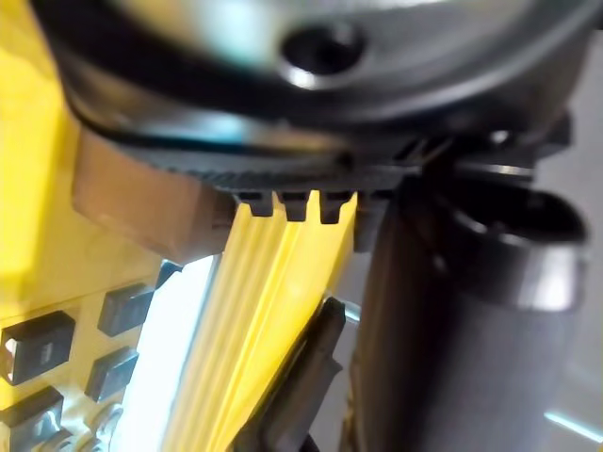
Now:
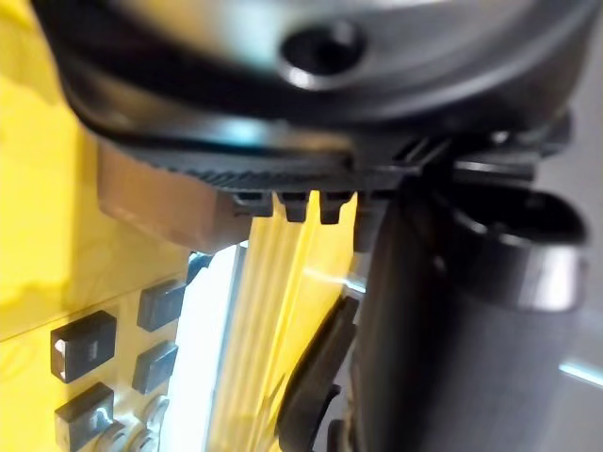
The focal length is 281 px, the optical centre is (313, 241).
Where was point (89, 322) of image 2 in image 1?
[46, 322]
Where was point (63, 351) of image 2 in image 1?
[13, 351]
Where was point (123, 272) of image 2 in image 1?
[89, 272]
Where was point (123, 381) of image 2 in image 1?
[76, 387]
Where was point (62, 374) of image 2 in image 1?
[10, 375]
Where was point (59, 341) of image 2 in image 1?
[11, 340]
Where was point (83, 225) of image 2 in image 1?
[51, 220]
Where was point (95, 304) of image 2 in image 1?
[54, 304]
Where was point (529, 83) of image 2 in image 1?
on the gripper
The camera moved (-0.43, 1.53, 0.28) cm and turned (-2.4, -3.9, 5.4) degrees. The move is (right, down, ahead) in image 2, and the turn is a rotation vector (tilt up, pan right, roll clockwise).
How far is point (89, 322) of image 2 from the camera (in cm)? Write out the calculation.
In image 1: (46, 322)
Lens distortion: small
Corrected for the turn = (46, 322) rotated by (2.4, 3.9, -5.4) degrees = (91, 327)
Parallax in y = 327 − 322 = 5 px, too small to triangulate
Estimated depth ≈ 64.9 cm
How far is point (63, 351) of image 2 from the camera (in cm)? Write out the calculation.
In image 1: (13, 351)
Lens distortion: too large to triangulate
Estimated depth ≈ 60.1 cm
